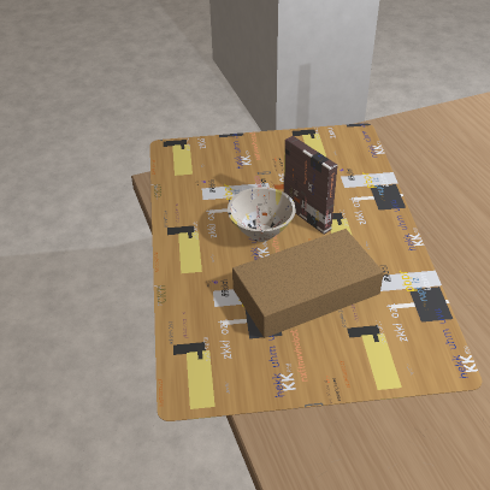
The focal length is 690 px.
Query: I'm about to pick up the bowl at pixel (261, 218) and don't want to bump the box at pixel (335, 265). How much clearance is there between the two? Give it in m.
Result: About 0.034m
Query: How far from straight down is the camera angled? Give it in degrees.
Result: About 47 degrees
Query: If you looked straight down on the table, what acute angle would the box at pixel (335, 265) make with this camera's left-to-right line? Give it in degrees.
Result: About 25 degrees
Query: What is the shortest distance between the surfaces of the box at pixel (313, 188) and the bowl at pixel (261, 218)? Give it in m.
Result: About 0.018m
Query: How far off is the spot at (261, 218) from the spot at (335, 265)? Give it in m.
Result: About 0.157m
